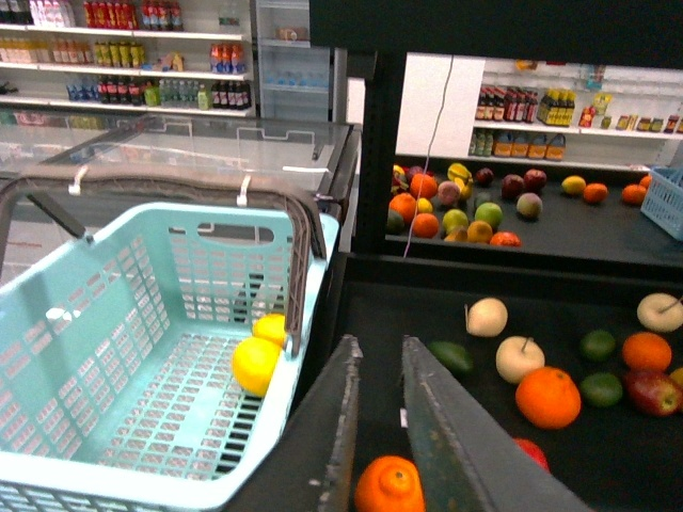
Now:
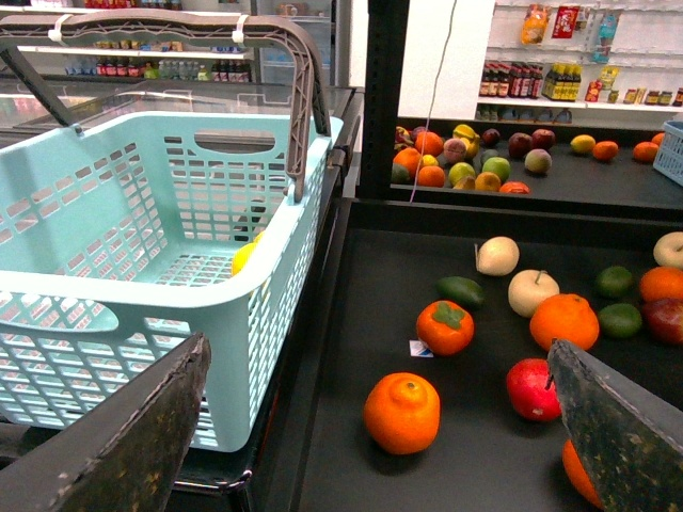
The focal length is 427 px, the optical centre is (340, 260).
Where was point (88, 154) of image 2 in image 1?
[98, 260]
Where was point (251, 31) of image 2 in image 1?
[253, 193]
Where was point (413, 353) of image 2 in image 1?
[403, 424]
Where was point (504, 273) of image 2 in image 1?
[492, 335]
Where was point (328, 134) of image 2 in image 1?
[323, 258]
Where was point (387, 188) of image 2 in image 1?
[382, 240]
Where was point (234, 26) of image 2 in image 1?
[238, 190]
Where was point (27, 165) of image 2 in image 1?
[43, 288]
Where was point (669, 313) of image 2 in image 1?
[647, 385]
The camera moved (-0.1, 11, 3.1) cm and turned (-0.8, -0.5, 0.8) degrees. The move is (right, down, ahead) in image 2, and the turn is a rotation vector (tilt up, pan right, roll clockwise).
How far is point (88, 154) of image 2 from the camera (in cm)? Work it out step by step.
Match in image 1: (98, 260)
Lens distortion: small
Without the rotation = (98, 260) rotated by (0.8, 0.5, -0.8) degrees = (103, 257)
Parallax in y = 257 − 154 = 103 px
Pixels from centre = 257 − 260 = -3 px
Depth = (focal length × move down − pixels from centre × move ahead) ÷ parallax = (427 × 11 − (-3) × 3.1) ÷ 103 = (4697 − (-9.3)) ÷ 103 = 4706.3 ÷ 103 = 45.7 cm
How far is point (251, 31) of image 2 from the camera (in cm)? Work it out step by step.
Match in image 1: (253, 193)
Lens distortion: small
Without the rotation = (253, 193) rotated by (0.8, 0.5, -0.8) degrees = (256, 188)
Parallax in y = 188 − 31 = 157 px
Pixels from centre = 188 − 260 = -72 px
Depth = (focal length × move down − pixels from centre × move ahead) ÷ parallax = (427 × 11 − (-72) × 3.1) ÷ 157 = (4697 − (-223.2)) ÷ 157 = 4920.2 ÷ 157 = 31.3 cm
